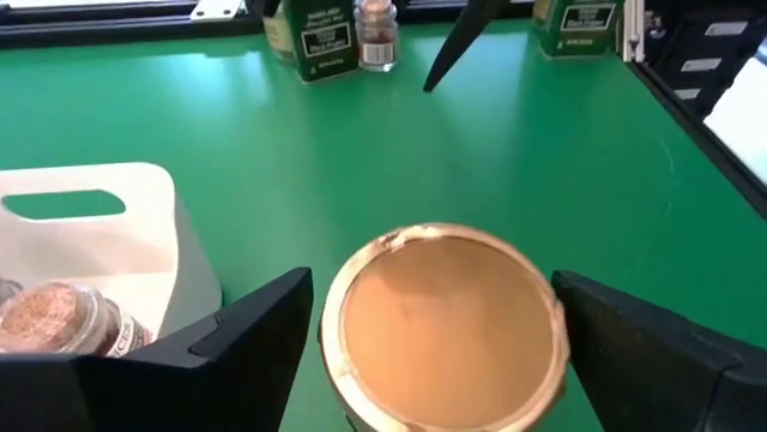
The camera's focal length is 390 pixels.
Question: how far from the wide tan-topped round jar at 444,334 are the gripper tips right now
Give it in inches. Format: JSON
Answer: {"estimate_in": 0.9}

